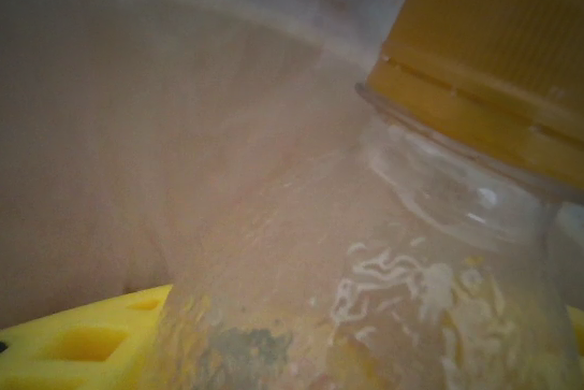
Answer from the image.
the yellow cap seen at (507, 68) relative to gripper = right by 2.8 centimetres / up by 5.5 centimetres / back by 0.7 centimetres
